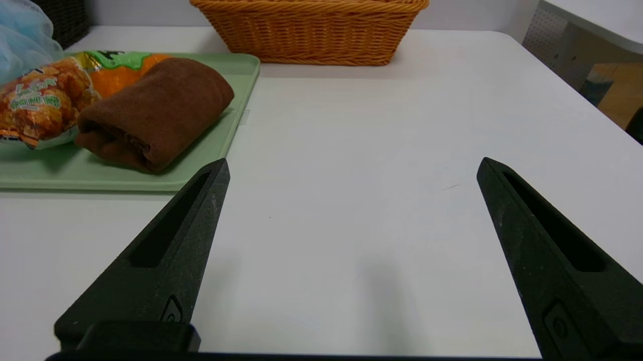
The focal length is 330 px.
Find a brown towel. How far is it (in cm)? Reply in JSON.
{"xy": [139, 127], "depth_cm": 24.2}
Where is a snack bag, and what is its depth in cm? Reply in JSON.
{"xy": [45, 98], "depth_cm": 25.9}
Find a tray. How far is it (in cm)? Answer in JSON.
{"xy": [63, 167], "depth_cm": 28.4}
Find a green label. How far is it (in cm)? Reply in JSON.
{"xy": [112, 59], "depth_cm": 32.6}
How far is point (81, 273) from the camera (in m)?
0.210
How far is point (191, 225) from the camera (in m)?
0.085
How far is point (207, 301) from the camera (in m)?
0.197
